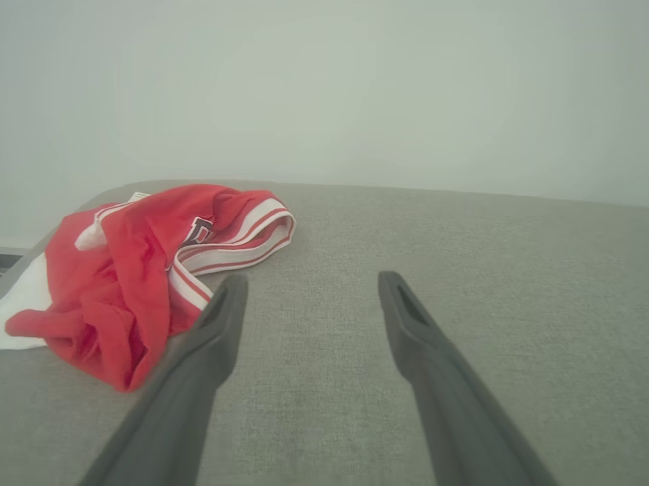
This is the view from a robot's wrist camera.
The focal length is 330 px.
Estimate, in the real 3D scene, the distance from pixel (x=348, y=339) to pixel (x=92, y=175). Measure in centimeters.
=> Roughly 69.7 cm.
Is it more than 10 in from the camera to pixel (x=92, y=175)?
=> Yes.
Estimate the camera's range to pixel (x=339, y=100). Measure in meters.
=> 0.600 m.
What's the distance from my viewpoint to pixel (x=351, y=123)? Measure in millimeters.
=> Roughly 621 mm from the viewpoint.
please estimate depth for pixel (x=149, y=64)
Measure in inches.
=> The camera is 22.4 in from pixel (x=149, y=64).
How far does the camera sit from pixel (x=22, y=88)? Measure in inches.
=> It's roughly 23.1 in from the lens.
